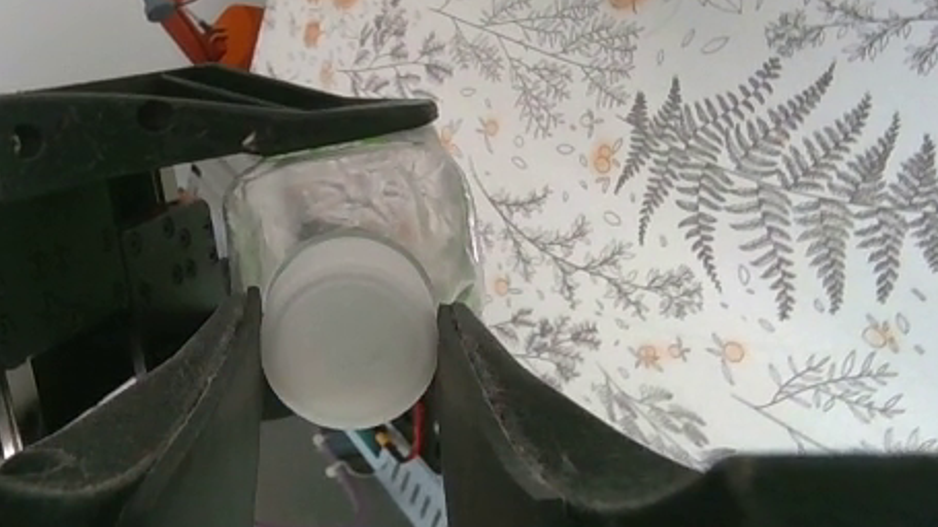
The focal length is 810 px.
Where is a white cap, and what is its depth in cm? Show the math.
Pixel: (351, 305)
Edge pixels: (349, 233), (349, 429)
Size in the image = 429 - 233 = 196 px
Real size ≈ 3.4 cm
Distance from the camera = focal length · real size / size in the image = 810 · 3.4 / 196 = 14.1 cm
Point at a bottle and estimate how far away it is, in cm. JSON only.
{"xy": [351, 237], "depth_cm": 14.4}
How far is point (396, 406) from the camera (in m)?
0.142
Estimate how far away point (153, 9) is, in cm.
68.3
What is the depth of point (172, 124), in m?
0.196
